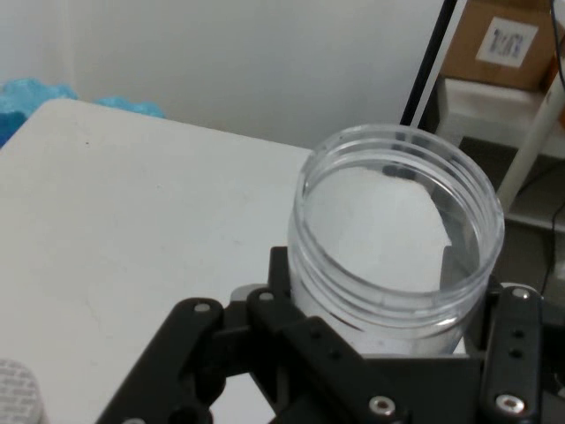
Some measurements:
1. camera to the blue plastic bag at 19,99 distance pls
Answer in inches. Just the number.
34.3
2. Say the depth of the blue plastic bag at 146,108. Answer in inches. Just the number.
36.1
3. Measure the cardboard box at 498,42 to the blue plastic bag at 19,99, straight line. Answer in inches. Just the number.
37.1
